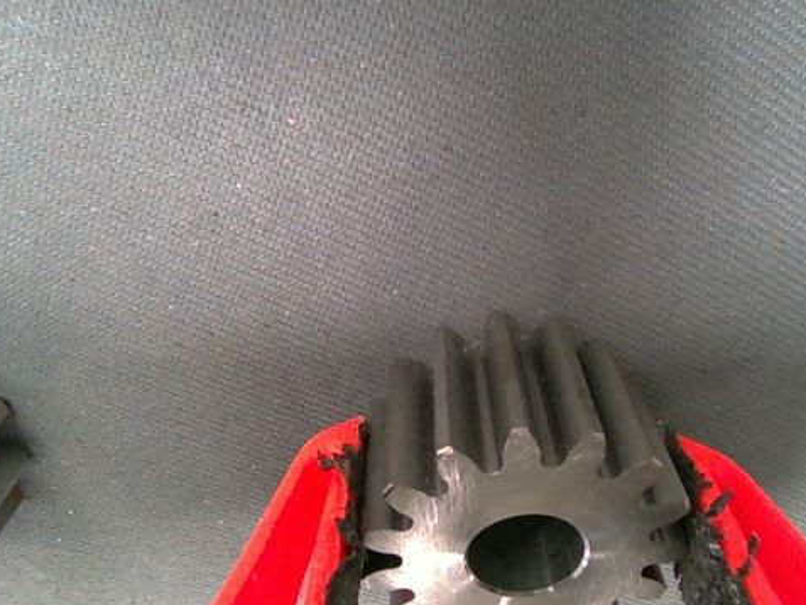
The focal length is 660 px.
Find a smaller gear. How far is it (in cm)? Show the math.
Location: (516, 512)
Endpoints: (369, 468), (689, 502)
Apparent span = sqrt((689 - 369)**2 + (502 - 468)**2) = 322 px
Actual span ~ 4.0 cm
Depth = focal length * actual span / apparent span = 660 * 4.0 / 322 = 8.2 cm
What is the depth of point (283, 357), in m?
0.096
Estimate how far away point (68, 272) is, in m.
0.088
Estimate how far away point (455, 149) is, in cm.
8.2
